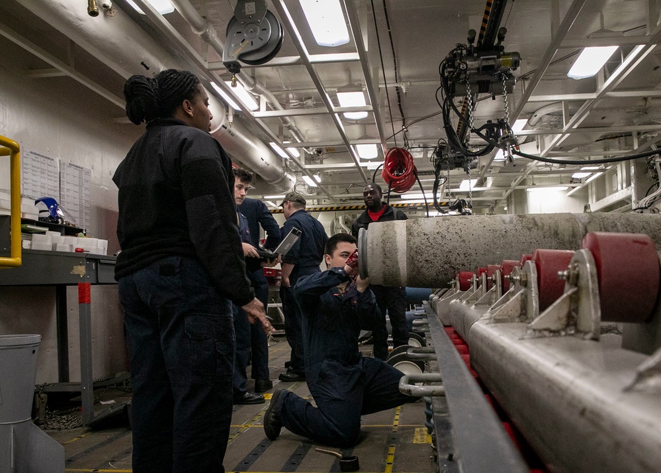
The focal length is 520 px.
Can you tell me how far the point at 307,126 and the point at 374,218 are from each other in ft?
10.7

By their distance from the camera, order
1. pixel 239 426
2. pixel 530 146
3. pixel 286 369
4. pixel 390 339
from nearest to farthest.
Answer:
pixel 239 426 < pixel 286 369 < pixel 390 339 < pixel 530 146

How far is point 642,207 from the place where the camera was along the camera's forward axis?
686 centimetres

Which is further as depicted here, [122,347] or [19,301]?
[122,347]

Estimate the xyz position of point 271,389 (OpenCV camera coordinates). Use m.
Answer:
(-0.42, 1.08, 3.72)

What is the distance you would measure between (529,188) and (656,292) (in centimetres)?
1085

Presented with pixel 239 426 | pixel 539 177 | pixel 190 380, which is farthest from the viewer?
pixel 539 177

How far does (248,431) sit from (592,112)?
20.0 ft

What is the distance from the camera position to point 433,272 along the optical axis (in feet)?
8.39

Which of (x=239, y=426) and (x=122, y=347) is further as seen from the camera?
(x=122, y=347)

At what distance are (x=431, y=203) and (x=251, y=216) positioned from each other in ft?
24.1

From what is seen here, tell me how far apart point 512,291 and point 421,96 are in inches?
227

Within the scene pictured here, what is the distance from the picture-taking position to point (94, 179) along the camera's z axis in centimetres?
468

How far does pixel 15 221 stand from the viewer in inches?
82.1

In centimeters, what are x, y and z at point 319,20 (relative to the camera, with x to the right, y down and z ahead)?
(-8, -149, 362)

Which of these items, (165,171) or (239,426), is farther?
(239,426)

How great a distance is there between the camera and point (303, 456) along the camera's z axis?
7.63 feet

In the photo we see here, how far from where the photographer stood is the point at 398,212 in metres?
4.47

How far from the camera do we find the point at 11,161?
6.84 feet

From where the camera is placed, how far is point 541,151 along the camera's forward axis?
7562mm

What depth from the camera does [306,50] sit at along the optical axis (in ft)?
12.9

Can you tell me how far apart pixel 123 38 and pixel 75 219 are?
172 centimetres

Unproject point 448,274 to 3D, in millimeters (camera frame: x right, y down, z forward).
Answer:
(577, 185, 2555)
